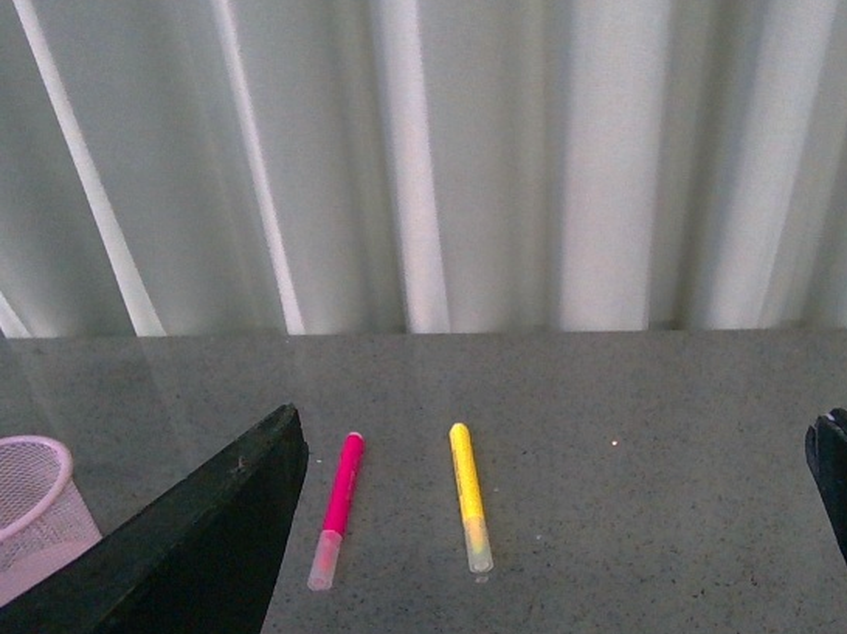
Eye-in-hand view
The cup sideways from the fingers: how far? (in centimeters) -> 25.5 left
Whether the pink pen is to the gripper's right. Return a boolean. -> false
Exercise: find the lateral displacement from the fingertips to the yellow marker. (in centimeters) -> 3.0 left
